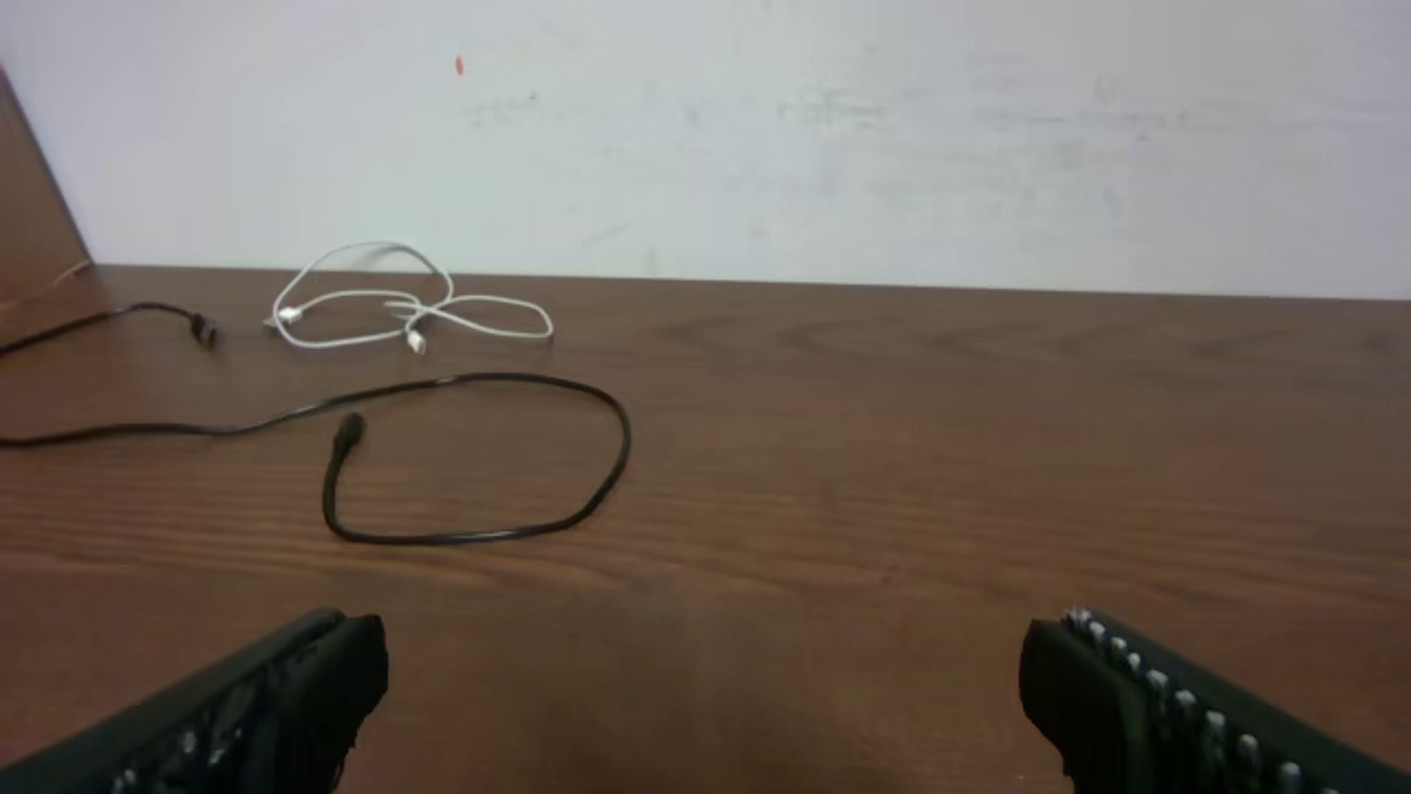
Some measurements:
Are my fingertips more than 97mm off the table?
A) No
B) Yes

B)

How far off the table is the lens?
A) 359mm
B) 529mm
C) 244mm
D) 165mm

C)

